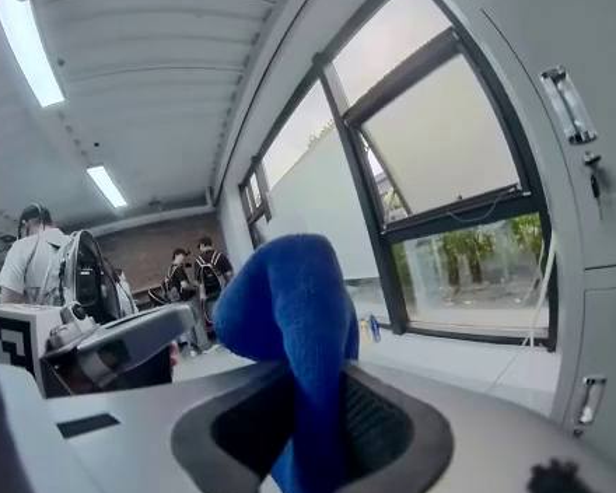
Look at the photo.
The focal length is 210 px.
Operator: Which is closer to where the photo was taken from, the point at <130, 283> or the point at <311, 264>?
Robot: point at <311, 264>
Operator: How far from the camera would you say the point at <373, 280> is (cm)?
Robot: 159
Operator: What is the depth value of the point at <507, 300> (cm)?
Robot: 83
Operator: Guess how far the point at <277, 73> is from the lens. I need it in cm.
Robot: 149
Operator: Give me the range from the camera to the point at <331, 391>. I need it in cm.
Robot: 8
